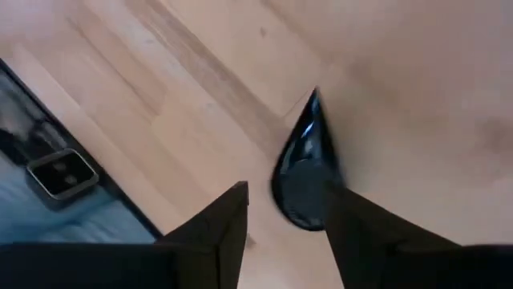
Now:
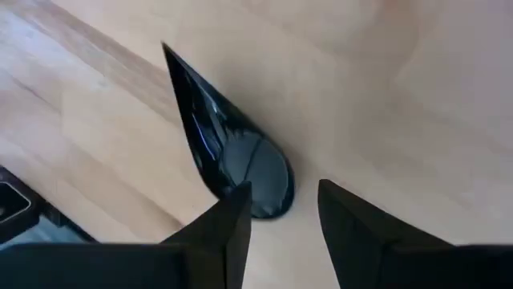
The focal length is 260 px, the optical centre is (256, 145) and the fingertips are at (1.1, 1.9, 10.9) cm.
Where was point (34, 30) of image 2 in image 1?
[154, 40]
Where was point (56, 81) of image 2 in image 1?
[162, 89]
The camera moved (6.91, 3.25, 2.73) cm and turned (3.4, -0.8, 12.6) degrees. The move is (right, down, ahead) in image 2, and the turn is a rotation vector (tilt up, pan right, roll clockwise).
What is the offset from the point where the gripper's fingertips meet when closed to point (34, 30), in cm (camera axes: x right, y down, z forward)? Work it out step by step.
In image 1: (154, 40)
Lens distortion: small
Without the rotation = (154, 40) rotated by (-3.4, 0.8, -12.6) degrees = (142, 82)
Shift in x = 142 - 34 = 108 px
Pixels from centre = 142 - 256 = -114 px
Depth = (focal length * move right - pixels from centre * move ahead) / shift = (260 * 6.91 - (-114) * 2.73) / 108 = (1796.6 - (-311.22)) / 108 = 2107.82 / 108 = 19.5 cm
Right of the camera ≈ -16.9 cm
Down from the camera ≈ -8.7 cm
From the fingertips = (right, down, depth) - fingertips = (-16.9, -8.7, 19.5) - (1.1, 1.9, 10.9) = (-18.0, -10.6, 8.6) cm
Between the fingers? no
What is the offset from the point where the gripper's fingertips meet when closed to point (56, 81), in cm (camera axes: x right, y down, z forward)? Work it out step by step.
In image 1: (162, 89)
Lens distortion: small
Without the rotation = (162, 89) rotated by (-3.4, 0.8, -12.6) degrees = (159, 126)
Shift in x = 159 - 56 = 103 px
Pixels from centre = 159 - 256 = -97 px
Depth = (focal length * move right - pixels from centre * move ahead) / shift = (260 * 6.91 - (-97) * 2.73) / 103 = (1796.6 - (-264.81)) / 103 = 2061.41 / 103 = 20.0 cm
Right of the camera ≈ -15.6 cm
Down from the camera ≈ -5.0 cm
From the fingertips = (right, down, depth) - fingertips = (-15.6, -5.0, 20.0) - (1.1, 1.9, 10.9) = (-16.7, -6.9, 9.1) cm
Between the fingers? no
